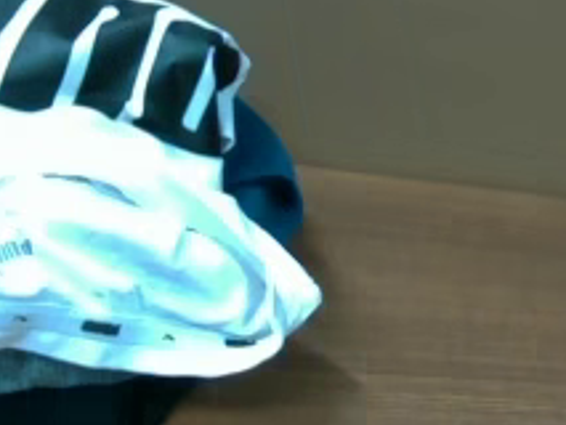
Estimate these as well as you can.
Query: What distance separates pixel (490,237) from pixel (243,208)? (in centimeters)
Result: 19.6 centimeters.
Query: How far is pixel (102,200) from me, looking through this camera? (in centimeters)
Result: 34.0 centimeters.
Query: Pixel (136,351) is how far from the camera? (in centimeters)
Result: 34.0 centimeters.
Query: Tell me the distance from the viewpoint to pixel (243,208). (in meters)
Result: 0.423 meters.
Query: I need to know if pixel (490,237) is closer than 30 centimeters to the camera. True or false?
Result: False.
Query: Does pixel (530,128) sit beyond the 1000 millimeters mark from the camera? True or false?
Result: False.
